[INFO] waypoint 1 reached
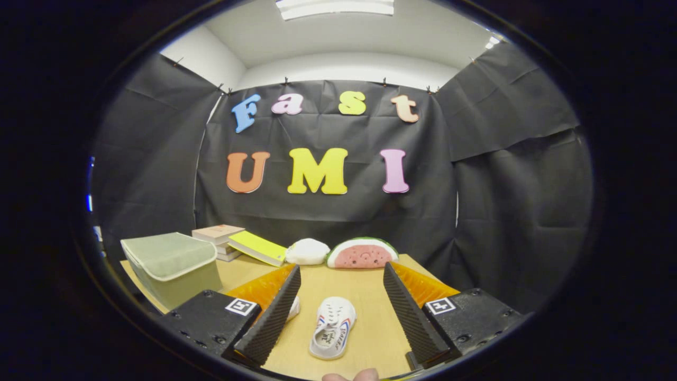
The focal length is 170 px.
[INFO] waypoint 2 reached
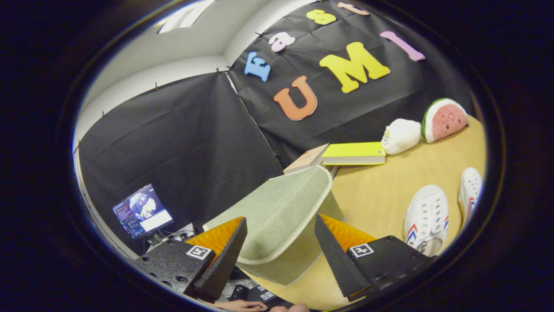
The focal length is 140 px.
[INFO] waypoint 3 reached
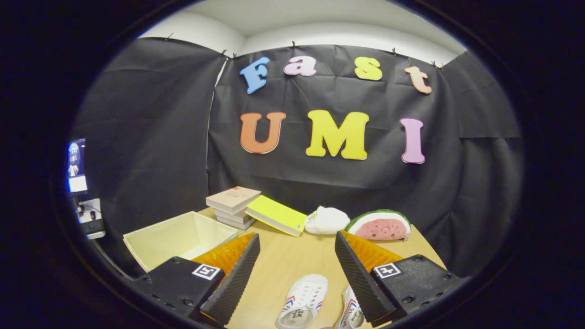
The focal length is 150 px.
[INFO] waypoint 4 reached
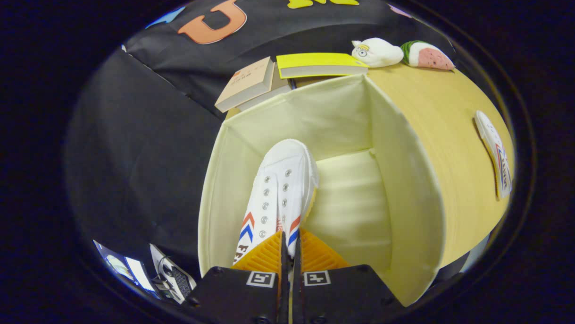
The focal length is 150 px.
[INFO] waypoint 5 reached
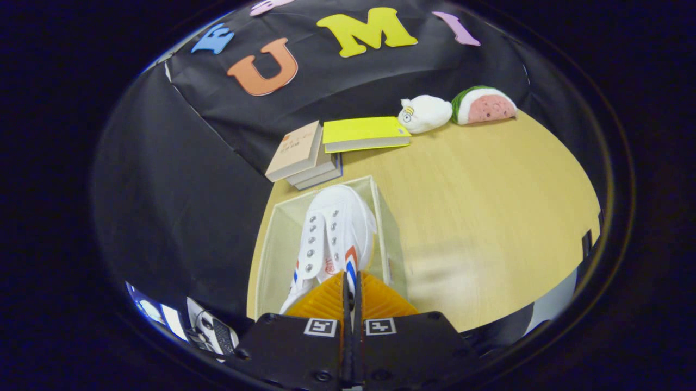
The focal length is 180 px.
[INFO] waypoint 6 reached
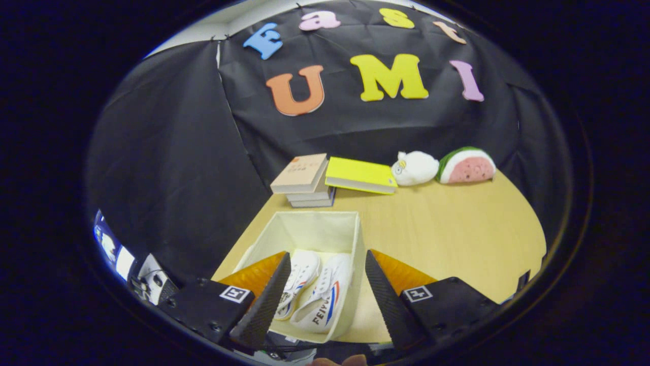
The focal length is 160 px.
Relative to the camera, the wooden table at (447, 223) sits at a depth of 15.1 inches.
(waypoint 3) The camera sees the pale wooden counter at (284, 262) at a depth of 15.1 inches.
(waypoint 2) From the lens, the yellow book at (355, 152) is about 20.1 inches away.
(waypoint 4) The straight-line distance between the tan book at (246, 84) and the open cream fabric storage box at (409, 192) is 16.9 inches.
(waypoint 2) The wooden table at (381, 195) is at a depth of 11.3 inches.
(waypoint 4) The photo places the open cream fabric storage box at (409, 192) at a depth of 4.1 inches.
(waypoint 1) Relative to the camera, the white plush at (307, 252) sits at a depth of 25.9 inches.
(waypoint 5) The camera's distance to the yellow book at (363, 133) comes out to 19.8 inches.
